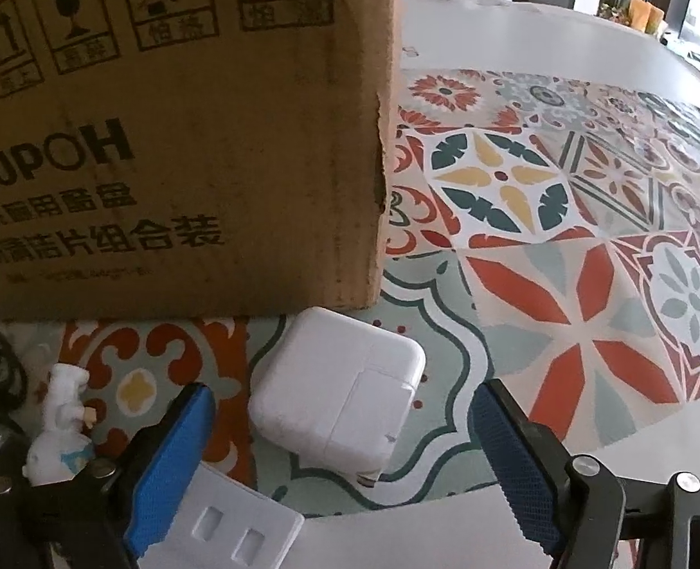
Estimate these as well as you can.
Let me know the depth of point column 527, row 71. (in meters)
0.292
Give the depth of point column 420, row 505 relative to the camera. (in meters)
0.113
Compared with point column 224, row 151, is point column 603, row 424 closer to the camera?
No
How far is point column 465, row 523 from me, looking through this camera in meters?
0.108
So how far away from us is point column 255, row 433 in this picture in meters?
0.127
